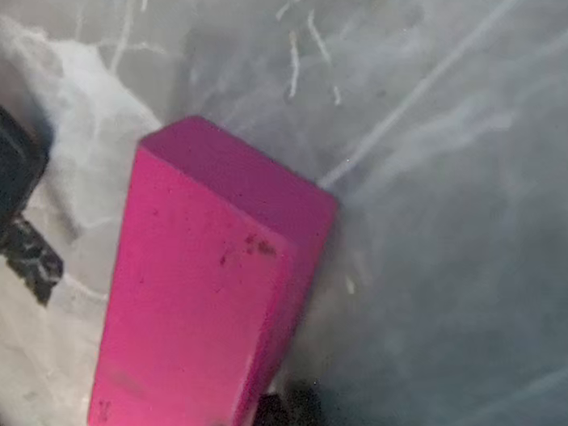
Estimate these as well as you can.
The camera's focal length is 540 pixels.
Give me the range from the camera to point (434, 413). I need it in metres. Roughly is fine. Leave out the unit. 0.09
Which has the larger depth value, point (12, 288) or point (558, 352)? point (12, 288)
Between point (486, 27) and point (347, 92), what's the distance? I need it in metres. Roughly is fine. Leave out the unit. 0.02
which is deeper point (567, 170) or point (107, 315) point (107, 315)
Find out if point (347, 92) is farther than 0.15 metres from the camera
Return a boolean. false
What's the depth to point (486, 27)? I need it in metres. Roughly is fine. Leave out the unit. 0.06
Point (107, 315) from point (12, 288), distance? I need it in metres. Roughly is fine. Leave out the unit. 0.05
